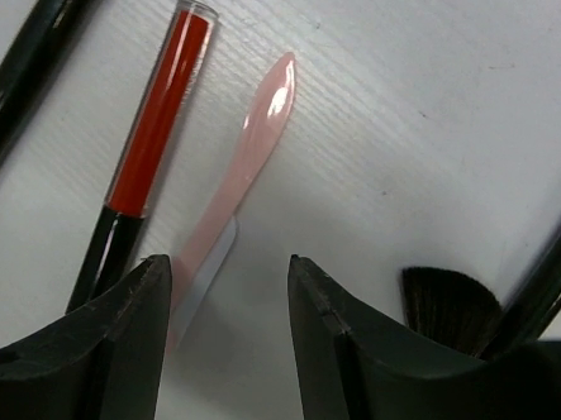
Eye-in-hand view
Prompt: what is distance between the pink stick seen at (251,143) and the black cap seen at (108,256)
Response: Roughly 2 inches.

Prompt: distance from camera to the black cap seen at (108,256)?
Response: The depth is 6 inches.

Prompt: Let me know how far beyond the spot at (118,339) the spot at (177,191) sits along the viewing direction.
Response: 3 inches behind.

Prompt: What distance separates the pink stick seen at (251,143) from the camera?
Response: It's roughly 6 inches from the lens.

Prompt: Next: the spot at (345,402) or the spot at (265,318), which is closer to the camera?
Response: The spot at (345,402) is closer.

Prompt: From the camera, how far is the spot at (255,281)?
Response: 6 inches, roughly.

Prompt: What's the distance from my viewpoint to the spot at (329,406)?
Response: Looks like 4 inches.

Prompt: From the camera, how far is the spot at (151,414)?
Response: 5 inches, roughly.

